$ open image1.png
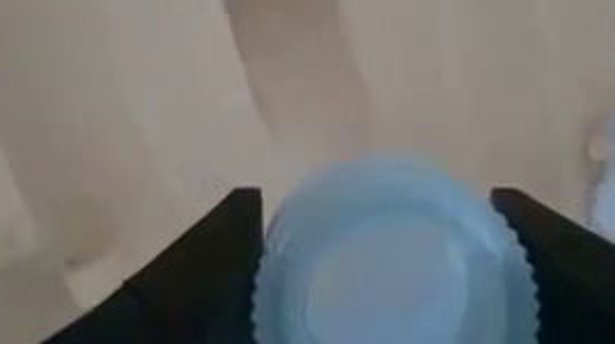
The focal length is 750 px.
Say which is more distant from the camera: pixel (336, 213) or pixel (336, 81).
pixel (336, 81)

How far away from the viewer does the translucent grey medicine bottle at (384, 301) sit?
around 8.3 cm

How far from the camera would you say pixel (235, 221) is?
around 9.4 cm

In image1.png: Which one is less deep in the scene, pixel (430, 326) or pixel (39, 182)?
pixel (430, 326)

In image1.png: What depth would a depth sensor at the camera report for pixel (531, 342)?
around 8.6 cm

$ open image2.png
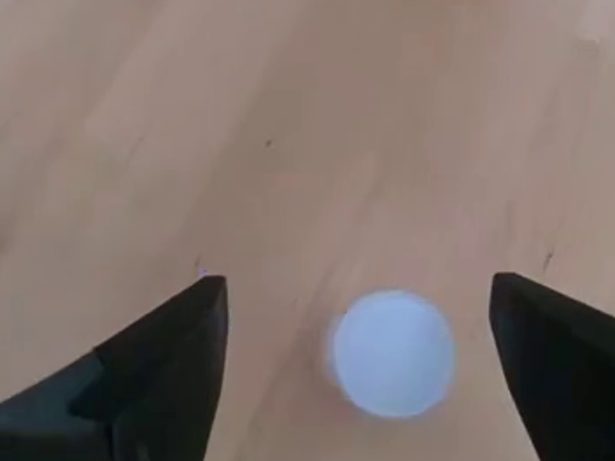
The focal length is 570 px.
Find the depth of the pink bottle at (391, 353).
around 12.1 cm

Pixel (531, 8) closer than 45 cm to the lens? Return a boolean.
true

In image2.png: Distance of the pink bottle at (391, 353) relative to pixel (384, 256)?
around 7.1 cm

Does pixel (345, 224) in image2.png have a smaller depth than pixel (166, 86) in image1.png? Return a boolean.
true

